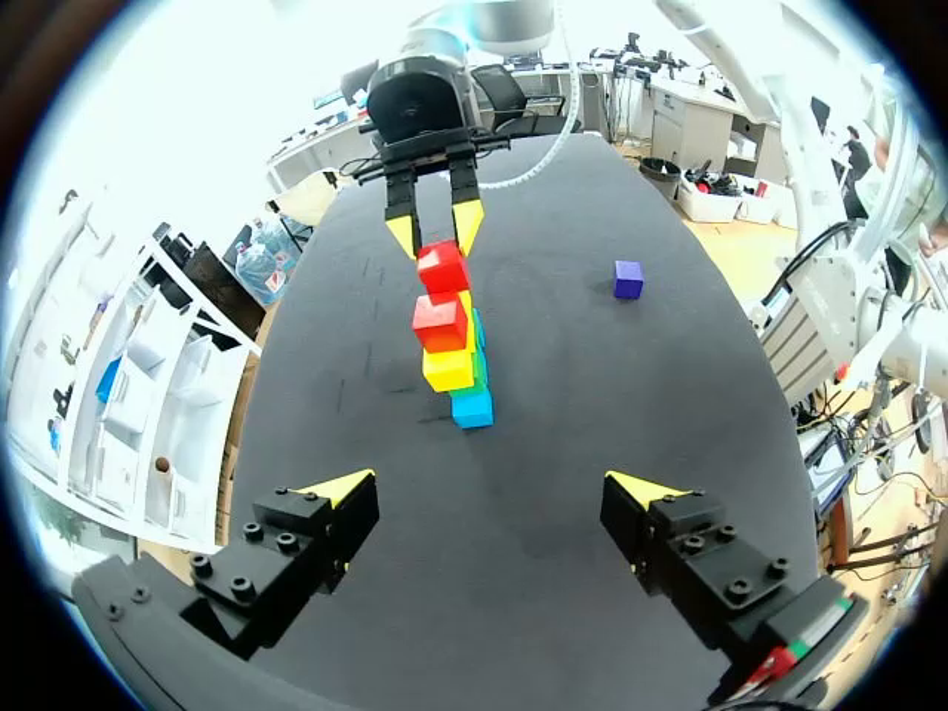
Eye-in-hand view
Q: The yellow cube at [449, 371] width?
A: 0.035 m
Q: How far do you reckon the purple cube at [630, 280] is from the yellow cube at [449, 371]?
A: 0.222 m
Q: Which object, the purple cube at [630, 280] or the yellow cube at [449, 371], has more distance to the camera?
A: the purple cube
